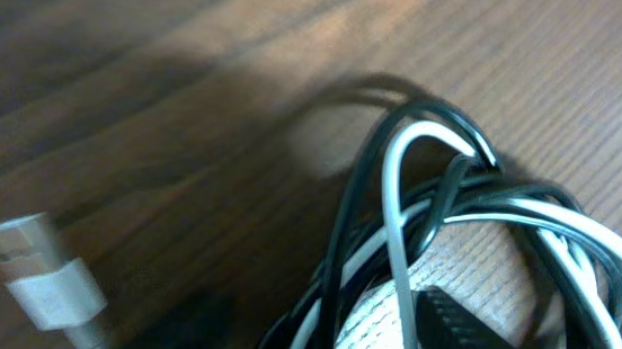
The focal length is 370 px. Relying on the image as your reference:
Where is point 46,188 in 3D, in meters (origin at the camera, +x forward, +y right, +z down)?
(0.091, -0.065, 0.003)

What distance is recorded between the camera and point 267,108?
10.2 centimetres

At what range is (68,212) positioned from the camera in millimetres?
92

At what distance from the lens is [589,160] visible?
0.126 metres

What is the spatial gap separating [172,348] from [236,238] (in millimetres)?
35

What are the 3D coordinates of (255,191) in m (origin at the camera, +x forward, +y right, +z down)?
(0.101, -0.015, 0.005)

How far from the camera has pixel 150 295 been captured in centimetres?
9.6

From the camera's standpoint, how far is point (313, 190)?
105 mm

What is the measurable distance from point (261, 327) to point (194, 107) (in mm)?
63

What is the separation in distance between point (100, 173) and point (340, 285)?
0.067 meters

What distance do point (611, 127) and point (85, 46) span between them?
0.168m

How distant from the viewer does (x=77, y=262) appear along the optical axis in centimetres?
9.2

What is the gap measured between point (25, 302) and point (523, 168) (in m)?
0.148

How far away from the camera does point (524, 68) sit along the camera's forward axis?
0.119 metres

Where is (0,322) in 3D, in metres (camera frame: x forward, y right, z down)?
(0.089, -0.075, 0.036)

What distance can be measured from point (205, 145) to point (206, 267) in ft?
0.107

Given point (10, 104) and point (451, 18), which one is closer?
point (10, 104)

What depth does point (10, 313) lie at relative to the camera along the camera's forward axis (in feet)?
0.294

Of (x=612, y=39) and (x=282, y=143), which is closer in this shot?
(x=282, y=143)

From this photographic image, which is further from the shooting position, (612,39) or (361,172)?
(612,39)

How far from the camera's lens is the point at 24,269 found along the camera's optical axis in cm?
8.9
